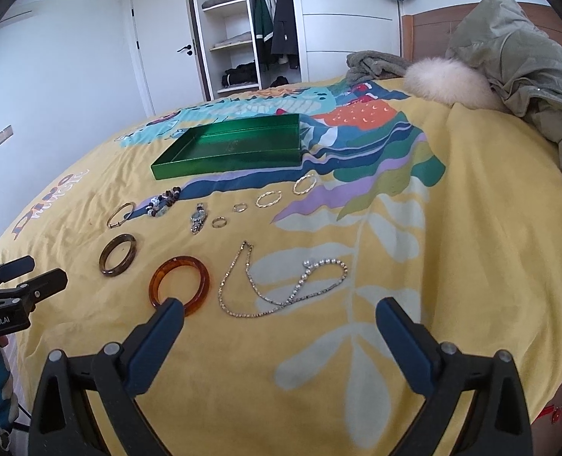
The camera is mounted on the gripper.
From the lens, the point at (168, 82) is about 1.88 m away.
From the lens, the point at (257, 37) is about 1.29 m away.
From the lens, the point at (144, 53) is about 1.67 m away.
